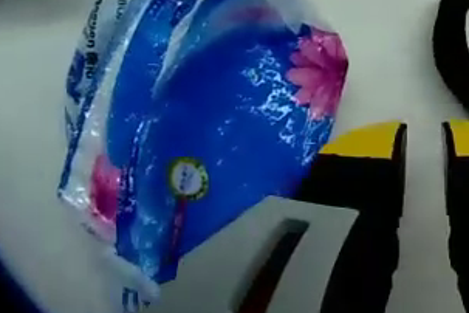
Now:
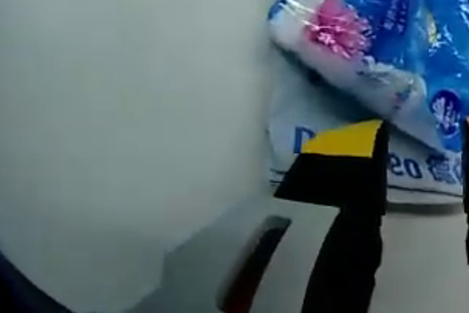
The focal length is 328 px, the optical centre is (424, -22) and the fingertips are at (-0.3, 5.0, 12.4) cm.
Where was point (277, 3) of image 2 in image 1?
[65, 173]
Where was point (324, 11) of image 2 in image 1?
[97, 174]
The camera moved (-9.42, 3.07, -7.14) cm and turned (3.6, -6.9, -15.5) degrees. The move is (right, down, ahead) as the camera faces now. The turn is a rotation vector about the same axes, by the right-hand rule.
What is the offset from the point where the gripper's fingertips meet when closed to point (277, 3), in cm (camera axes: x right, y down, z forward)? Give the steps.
Match in image 1: (65, 173)
Lens distortion: too large to triangulate
Estimated depth ≈ 13.3 cm
Right of the camera ≈ -6.4 cm
Down from the camera ≈ 1.1 cm
Offset = (right, down, depth) − fingertips = (-6.4, 1.1, 13.3) − (-0.3, 5.0, 12.4) = (-6.1, -3.9, 0.9) cm
Between the fingers? no
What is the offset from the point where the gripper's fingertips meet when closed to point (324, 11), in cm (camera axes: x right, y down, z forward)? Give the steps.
Match in image 1: (97, 174)
Lens distortion: too large to triangulate
Estimated depth ≈ 13.8 cm
Right of the camera ≈ -4.4 cm
Down from the camera ≈ 1.5 cm
Offset = (right, down, depth) − fingertips = (-4.4, 1.5, 13.8) − (-0.3, 5.0, 12.4) = (-4.1, -3.5, 1.4) cm
Between the fingers? no
